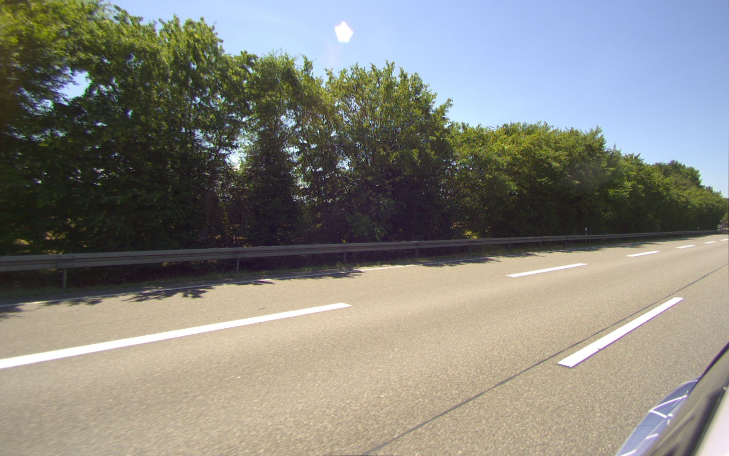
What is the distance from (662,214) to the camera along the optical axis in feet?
171

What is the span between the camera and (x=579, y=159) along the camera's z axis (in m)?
30.2

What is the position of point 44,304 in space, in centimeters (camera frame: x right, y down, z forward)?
(-565, 140, 676)

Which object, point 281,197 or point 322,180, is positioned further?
point 322,180

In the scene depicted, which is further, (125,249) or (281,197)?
(281,197)

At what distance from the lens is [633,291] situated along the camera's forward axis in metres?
8.38

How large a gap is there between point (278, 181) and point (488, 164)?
1444cm

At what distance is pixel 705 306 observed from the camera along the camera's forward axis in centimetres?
685

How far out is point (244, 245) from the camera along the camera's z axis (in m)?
13.7

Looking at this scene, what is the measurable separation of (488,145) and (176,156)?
735 inches

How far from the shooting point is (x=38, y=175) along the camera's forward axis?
9581 millimetres

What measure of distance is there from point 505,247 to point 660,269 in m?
9.39

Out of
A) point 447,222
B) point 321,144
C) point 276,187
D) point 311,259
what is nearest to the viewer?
point 276,187

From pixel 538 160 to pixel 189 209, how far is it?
22254 mm

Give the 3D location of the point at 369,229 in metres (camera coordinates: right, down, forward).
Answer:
(0.43, 0.23, 15.90)

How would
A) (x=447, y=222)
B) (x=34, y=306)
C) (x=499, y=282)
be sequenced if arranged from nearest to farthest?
(x=34, y=306) < (x=499, y=282) < (x=447, y=222)

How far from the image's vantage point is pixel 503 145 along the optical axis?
2326 cm

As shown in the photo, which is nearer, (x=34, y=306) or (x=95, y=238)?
(x=34, y=306)

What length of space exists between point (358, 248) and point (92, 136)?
856cm

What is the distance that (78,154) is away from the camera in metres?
9.88

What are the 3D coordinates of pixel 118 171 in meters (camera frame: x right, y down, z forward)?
(-6.64, -1.39, 10.37)

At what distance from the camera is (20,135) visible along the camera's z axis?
10.5m

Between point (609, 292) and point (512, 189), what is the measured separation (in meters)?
16.4
